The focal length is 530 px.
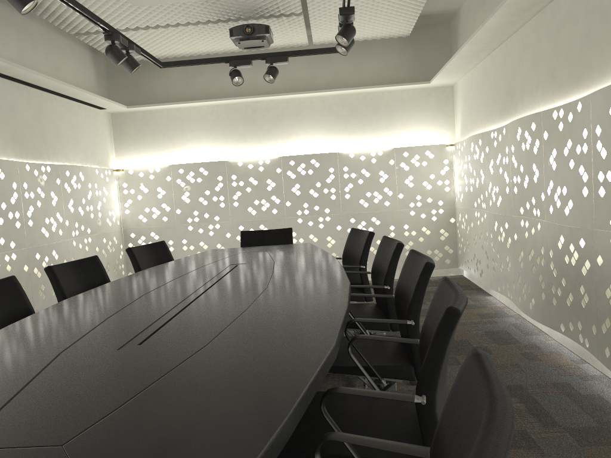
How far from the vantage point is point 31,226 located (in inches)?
159

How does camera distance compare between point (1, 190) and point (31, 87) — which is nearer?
point (1, 190)

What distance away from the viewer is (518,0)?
298 centimetres

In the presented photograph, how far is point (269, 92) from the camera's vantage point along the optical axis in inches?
224

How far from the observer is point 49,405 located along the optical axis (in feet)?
3.52

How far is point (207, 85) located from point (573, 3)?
385 cm

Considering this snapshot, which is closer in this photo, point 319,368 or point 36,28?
point 319,368

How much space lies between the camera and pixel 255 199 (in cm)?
564

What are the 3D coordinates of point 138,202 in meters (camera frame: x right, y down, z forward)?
(-1.81, -0.29, 5.71)

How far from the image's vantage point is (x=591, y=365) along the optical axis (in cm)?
284

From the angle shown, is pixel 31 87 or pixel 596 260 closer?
pixel 596 260

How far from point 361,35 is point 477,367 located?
476 centimetres

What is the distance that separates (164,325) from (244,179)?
4058mm

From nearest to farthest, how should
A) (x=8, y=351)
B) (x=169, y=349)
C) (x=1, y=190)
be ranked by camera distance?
1. (x=169, y=349)
2. (x=8, y=351)
3. (x=1, y=190)

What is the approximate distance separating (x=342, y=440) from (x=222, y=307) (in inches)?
36.8

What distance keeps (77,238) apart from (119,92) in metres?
1.86

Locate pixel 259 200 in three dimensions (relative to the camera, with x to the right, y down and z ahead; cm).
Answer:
(-49, -31, 563)

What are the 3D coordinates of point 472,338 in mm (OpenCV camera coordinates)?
(1094, 716, 3460)

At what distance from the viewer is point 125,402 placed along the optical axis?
1.06 m

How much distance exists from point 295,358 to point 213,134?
15.7 ft

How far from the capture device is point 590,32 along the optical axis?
262cm

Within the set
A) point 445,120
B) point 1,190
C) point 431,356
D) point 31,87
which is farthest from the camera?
point 445,120

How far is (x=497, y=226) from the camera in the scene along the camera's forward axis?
4.08 meters
